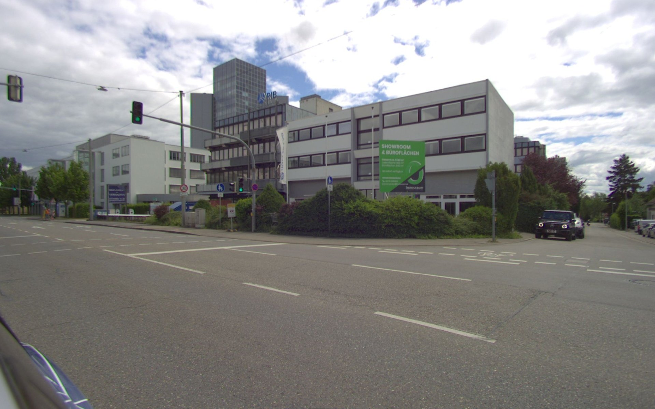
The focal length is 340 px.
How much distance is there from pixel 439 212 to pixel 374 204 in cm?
338

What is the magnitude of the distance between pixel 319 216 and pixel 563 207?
28759mm

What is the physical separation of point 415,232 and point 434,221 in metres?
1.13

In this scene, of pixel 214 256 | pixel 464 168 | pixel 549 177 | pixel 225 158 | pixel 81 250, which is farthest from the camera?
pixel 225 158

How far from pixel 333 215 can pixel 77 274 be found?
11258 mm

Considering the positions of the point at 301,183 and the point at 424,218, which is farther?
the point at 301,183

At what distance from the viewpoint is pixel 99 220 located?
43725 mm

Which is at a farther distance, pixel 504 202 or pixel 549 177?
pixel 549 177

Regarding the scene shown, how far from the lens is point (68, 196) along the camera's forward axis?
51323 millimetres

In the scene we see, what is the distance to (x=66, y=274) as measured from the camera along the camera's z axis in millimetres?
8144

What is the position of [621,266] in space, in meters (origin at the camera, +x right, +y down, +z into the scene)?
(8.43, 1.73, 9.61)

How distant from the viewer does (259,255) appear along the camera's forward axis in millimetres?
11557

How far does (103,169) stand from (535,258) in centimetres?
8646

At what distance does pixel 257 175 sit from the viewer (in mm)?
51199

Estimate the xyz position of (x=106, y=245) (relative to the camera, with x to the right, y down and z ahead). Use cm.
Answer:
(-935, 178, 1473)

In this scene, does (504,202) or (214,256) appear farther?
(504,202)

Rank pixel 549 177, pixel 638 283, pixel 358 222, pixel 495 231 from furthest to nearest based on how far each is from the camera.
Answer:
1. pixel 549 177
2. pixel 495 231
3. pixel 358 222
4. pixel 638 283

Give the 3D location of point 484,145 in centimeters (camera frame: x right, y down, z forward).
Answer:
(1805, -628, 3783)

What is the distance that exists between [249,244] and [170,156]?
6663cm

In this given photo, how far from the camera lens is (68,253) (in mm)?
12088

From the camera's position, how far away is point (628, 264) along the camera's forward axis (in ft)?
32.6

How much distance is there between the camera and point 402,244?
15.5 m

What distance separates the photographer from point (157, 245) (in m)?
15.0
